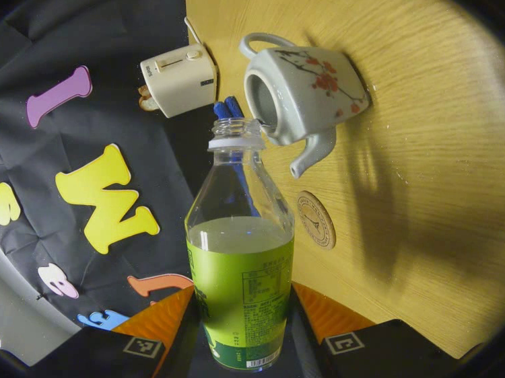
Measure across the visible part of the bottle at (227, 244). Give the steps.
Real size ≈ 5.2 cm
Edges: (187, 244), (293, 244)
Apparent size = 293 − 187 = 106 px
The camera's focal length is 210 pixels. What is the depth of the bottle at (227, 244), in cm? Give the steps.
Distance = focal length × real size ÷ apparent size = 210 × 5.2 ÷ 106 = 10.3 cm
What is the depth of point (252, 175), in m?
0.101
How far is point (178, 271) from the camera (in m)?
0.642
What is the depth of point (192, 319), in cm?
10.4
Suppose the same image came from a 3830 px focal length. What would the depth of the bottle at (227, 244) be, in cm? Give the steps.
Distance = focal length × real size ÷ apparent size = 3830 × 5.2 ÷ 106 = 187.9 cm
